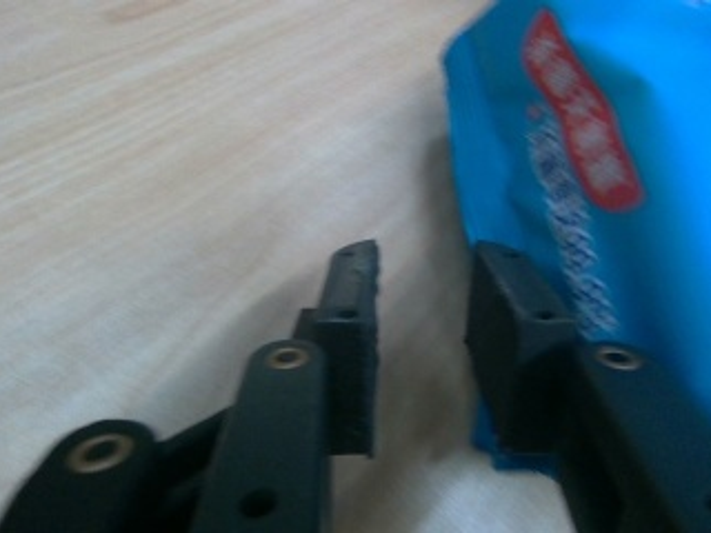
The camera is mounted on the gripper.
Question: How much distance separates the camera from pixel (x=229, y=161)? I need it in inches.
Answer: Looks like 5.4 inches.

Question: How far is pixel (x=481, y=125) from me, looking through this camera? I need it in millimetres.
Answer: Somewhere near 106 millimetres.

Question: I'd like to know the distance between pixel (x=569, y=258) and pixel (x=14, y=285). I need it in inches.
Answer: ~4.8 inches

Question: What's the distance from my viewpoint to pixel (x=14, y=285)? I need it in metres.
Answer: Pixel (x=14, y=285) sits about 0.115 metres away.

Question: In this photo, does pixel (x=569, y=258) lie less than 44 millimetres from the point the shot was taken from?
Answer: nope

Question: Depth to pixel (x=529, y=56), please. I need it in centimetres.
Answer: About 8.9 centimetres.

